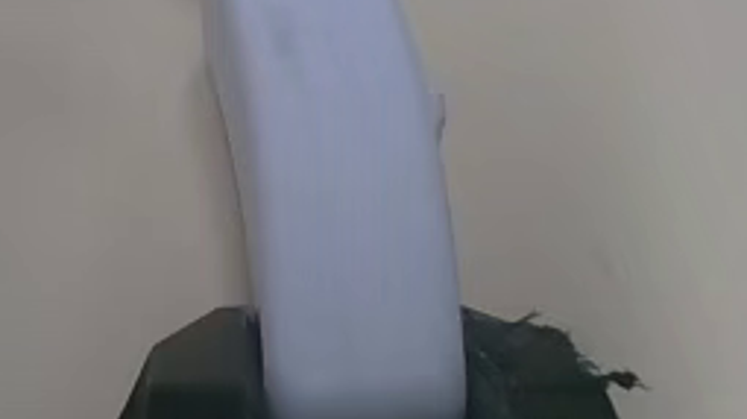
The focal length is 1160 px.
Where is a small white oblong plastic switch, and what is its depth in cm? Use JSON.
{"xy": [326, 104], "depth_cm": 8.8}
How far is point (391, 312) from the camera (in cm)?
7.9
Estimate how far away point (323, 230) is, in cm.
8.2
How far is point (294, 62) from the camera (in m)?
0.09
